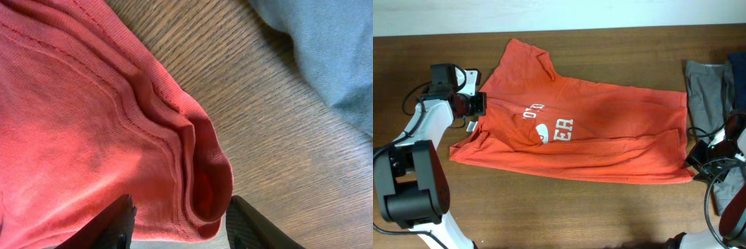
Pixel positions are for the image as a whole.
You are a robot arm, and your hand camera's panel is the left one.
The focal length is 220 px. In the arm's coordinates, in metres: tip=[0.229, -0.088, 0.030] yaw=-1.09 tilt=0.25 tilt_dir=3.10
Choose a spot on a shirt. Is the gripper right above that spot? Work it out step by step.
Shirt: pixel (64, 118)
Spot straight below the gripper: (186, 157)
Error right in the image: about -0.068 m
Error up in the image: about 0.014 m
Image right, in the arm's axes = (cos(yaw), sin(yaw)) = (cos(-1.09), sin(-1.09)) = (0.462, -0.887)
Image up, in the arm's axes = (-sin(yaw), cos(yaw)) = (0.887, 0.462)
Move = error right * image right + error up * image up = -0.068 * (0.462, -0.887) + 0.014 * (0.887, 0.462) = (-0.019, 0.067) m
New position = tip + move = (0.229, -0.088) + (-0.019, 0.067) = (0.210, -0.021) m
Distance to move = sqrt((-0.019)^2 + 0.067^2) = 0.070 m
Lined up (within 0.02 m)? 0.070 >= 0.02, so no
